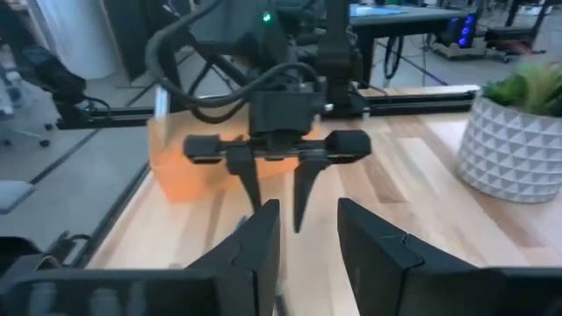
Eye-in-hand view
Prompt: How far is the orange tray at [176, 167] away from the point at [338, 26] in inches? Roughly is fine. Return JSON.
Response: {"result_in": 15}

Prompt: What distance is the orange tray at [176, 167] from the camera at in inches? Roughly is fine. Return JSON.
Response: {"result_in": 15}

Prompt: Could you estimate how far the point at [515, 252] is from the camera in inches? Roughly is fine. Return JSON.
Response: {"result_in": 12}

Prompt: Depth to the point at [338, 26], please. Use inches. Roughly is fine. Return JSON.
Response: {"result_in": 21}

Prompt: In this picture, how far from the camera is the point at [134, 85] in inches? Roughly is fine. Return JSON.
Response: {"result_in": 142}

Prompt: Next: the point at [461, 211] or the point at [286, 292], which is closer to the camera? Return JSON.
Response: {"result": "point at [286, 292]"}

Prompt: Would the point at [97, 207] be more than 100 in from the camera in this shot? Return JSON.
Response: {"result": false}

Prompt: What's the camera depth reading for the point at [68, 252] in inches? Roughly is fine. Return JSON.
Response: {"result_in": 12}

